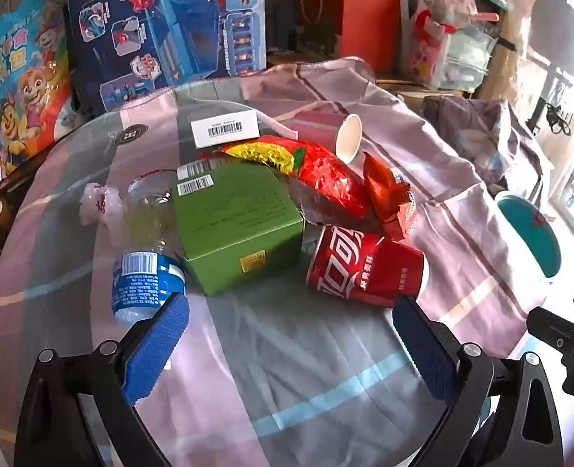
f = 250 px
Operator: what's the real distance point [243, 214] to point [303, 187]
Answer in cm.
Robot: approx. 6.6 centimeters
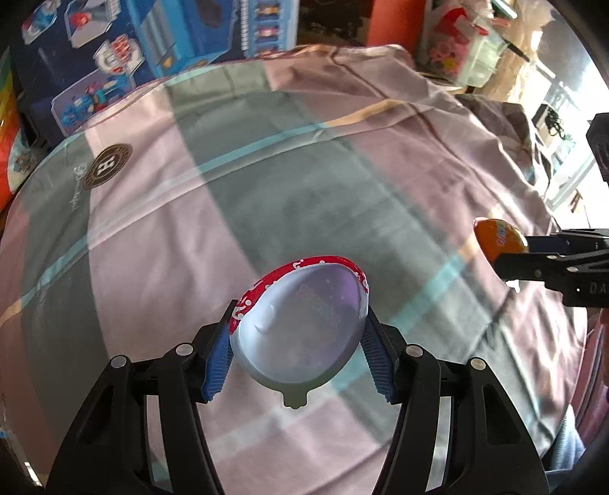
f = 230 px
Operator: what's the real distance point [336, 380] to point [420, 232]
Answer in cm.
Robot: approx. 13.8 centimeters
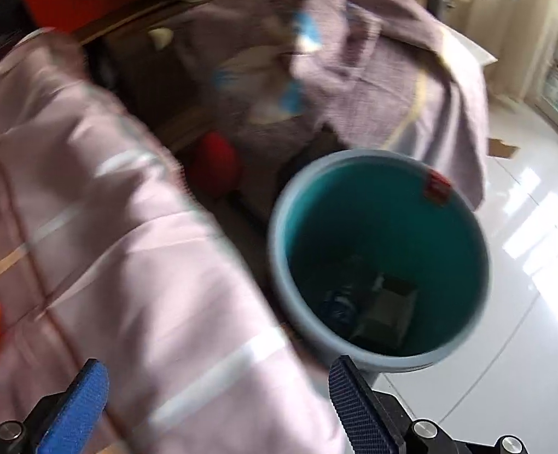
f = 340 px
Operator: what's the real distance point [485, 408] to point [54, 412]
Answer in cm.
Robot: approx. 82.9 centimeters
